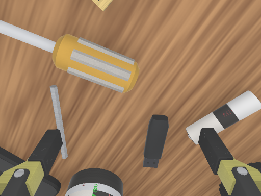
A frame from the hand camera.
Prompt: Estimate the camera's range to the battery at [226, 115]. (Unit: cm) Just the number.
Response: 12.3

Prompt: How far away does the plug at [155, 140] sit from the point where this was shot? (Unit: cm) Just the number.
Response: 13.8

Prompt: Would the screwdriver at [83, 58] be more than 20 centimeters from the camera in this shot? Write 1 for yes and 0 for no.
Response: 0

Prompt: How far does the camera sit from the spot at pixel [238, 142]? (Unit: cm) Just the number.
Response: 15.1

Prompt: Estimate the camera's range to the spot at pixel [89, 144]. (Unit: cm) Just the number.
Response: 15.1

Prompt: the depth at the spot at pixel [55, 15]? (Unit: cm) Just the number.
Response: 10.5

